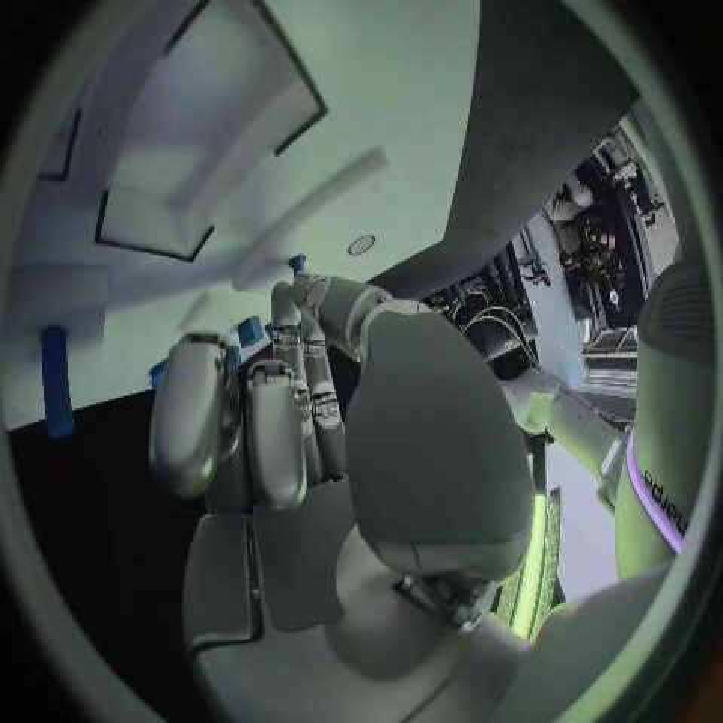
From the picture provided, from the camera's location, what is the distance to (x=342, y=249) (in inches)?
5.65

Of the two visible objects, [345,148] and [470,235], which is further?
[470,235]

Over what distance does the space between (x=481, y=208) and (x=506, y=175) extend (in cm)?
4.9

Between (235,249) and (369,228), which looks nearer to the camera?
(235,249)

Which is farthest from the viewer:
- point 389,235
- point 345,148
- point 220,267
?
point 389,235

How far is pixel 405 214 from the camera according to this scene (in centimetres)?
14.0

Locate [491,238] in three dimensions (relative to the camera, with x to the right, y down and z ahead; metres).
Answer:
(0.233, -0.167, 0.281)

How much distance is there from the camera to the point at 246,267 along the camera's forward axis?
0.11 meters

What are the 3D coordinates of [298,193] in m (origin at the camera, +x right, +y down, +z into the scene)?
(-0.028, -0.064, 0.083)

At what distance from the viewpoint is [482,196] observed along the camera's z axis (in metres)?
0.15

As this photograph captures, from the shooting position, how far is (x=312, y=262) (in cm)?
14.3

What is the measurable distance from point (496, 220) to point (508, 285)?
34.8 centimetres

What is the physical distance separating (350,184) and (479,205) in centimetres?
16.3

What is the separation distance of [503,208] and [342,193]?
0.22 m

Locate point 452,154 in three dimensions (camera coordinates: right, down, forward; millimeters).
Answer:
(58, -100, 91)

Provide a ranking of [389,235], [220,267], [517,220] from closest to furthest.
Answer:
[220,267] < [389,235] < [517,220]

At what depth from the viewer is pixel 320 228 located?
11.0cm

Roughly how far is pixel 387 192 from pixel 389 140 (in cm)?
3.4

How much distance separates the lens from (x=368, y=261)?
0.19 metres

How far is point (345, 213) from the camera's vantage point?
10.8 centimetres

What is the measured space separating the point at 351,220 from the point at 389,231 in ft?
0.16

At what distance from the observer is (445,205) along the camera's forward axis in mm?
147

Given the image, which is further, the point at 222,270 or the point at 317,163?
the point at 222,270
